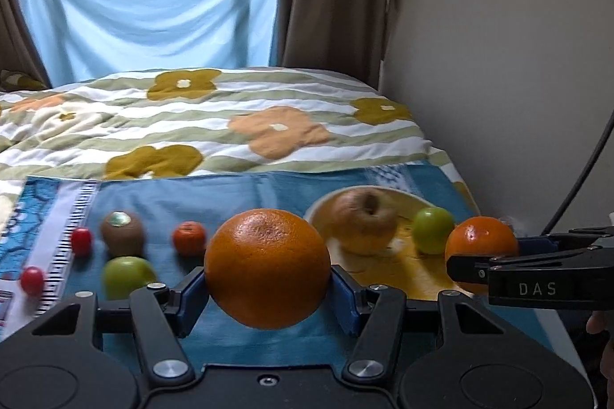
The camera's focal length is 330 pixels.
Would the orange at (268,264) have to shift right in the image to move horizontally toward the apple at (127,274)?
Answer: no
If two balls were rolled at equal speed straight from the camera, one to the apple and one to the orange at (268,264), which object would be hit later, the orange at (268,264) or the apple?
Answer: the apple
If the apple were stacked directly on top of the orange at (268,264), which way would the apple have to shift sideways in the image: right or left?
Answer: right
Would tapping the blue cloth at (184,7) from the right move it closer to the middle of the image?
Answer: no
